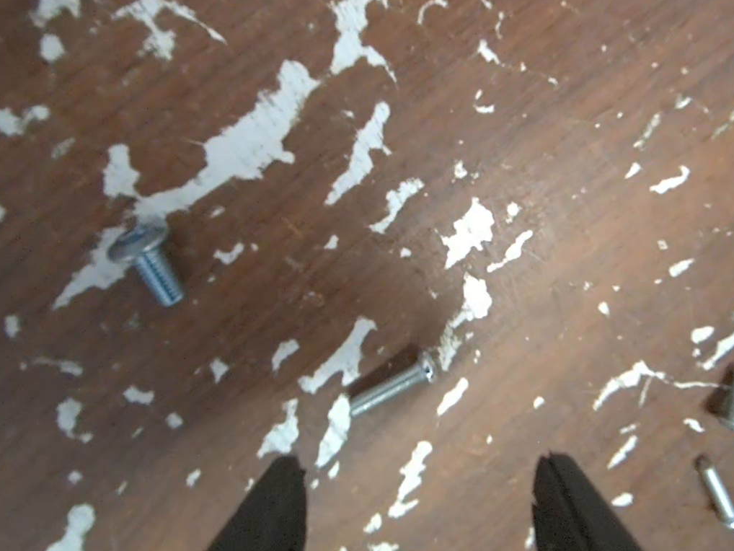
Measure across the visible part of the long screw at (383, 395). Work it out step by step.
Actual span ≈ 2.3 cm
Edges: (352, 416), (433, 362)
Span in pixels = √((433 − 352)² + (416 − 362)²) = 97 px
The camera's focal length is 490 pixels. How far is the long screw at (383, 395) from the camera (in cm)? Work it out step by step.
Distance from the camera = focal length × actual span / span in pixels = 490 × 2.3 / 97 = 11.6 cm
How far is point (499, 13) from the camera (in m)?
0.108
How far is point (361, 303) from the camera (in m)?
0.114
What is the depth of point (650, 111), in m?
0.121
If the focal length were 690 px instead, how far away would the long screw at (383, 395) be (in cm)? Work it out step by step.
Distance from the camera = focal length × actual span / span in pixels = 690 × 2.3 / 97 = 16.4 cm
